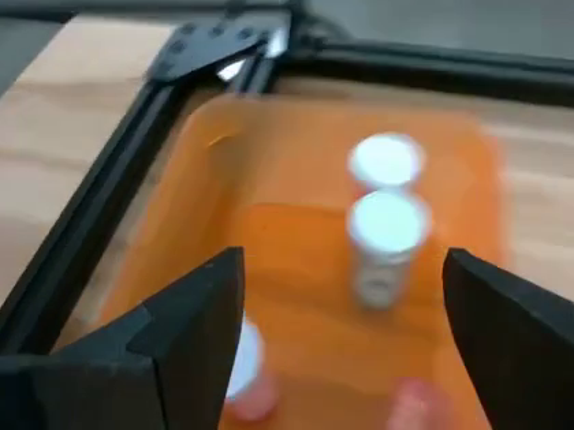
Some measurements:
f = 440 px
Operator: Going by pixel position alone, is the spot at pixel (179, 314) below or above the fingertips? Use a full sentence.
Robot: In the picture, the spot at pixel (179, 314) is below the fingertips.
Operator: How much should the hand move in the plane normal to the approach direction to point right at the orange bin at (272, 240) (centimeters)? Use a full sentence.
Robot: To center the orange bin at (272, 240) on the tool axis, the gripper moves 2.7 cm to the left and 4.6 cm down.
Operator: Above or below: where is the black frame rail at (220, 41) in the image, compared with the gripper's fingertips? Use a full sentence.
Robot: The black frame rail at (220, 41) appears above the gripper's fingertips in the image.
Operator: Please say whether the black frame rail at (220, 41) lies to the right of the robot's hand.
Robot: No
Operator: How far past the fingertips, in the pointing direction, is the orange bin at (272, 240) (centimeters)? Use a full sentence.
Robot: Only counting the approach direction, the orange bin at (272, 240) is forward of the fingertip plane by 10.7 cm.
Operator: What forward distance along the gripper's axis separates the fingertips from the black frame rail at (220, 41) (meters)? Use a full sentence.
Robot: Looking down the gripper's axis, the fingertips are behind the black frame rail at (220, 41) by 0.204 m.
